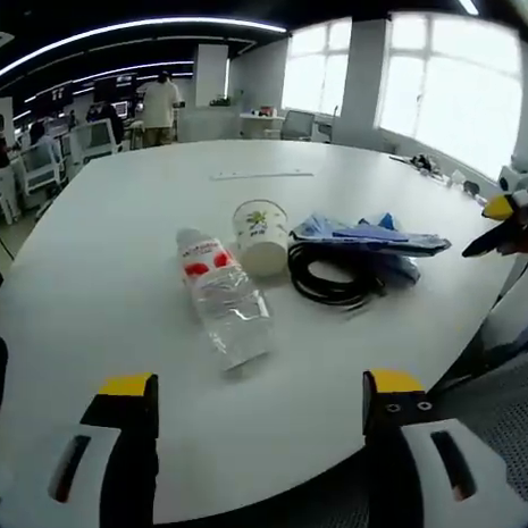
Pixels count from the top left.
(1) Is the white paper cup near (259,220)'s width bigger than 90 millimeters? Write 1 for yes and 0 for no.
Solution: 0
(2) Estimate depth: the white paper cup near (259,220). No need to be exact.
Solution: 0.27 meters
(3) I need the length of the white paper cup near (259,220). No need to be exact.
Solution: 0.09 meters
